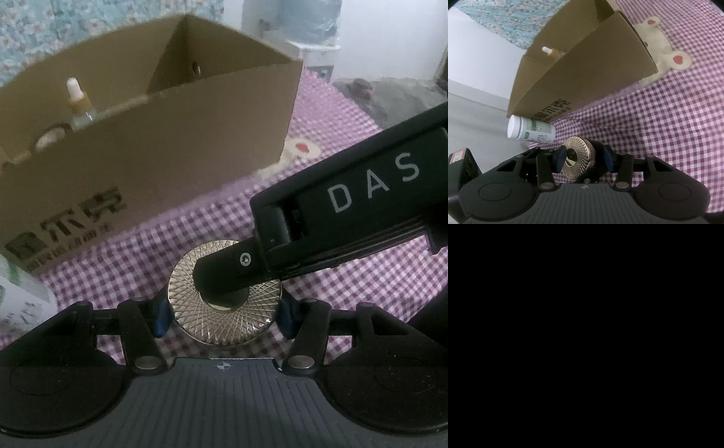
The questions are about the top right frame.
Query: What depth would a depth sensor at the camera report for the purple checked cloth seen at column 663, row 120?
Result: 13.6 cm
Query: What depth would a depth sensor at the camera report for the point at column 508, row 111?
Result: 26.7 cm
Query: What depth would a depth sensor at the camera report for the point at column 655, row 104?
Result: 14.8 cm
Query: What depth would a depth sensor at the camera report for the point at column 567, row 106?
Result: 23.9 cm
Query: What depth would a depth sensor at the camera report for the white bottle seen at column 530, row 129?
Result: 24.4 cm
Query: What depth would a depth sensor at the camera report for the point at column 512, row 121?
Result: 23.0 cm
